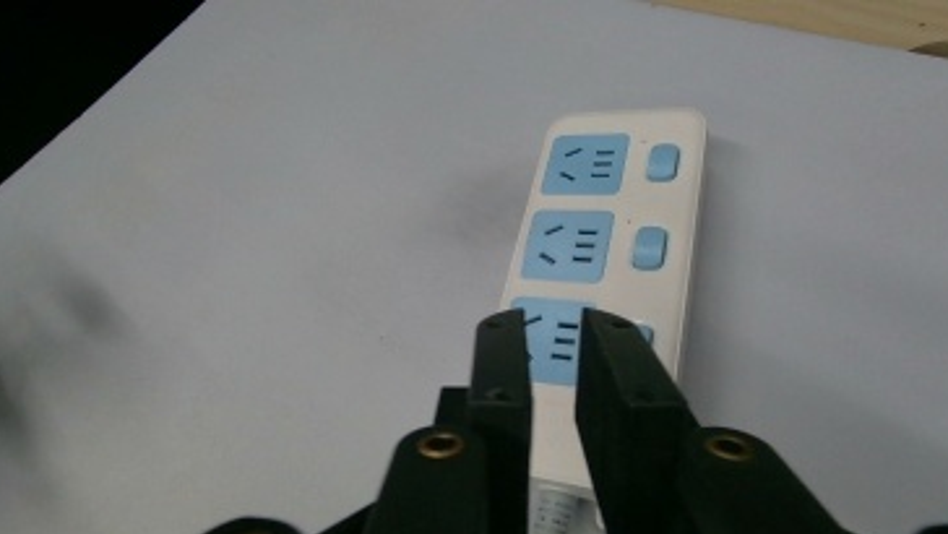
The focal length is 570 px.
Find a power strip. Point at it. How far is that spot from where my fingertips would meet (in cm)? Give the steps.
Where the fingertips would meet: pixel (538, 345), depth ≈ 11.2 cm
Power strip: pixel (602, 253), depth ≈ 21.9 cm
Forward = object depth - fingertip depth = 21.9 - 11.2 = 10.7 cm
Right of the fingertips ≈ 3.3 cm
Down from the fingertips ≈ -2.9 cm
Total distance = sqrt(forward^2 + right^2 + down^2) = sqrt(10.7^2 + 3.3^2 + (-2.9)^2) = 11.6 cm
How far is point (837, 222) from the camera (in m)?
0.226
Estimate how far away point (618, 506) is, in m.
0.077
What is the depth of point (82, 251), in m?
0.382
